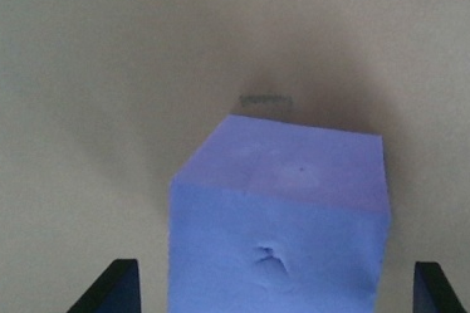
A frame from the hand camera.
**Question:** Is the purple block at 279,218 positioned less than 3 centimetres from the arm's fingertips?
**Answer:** no

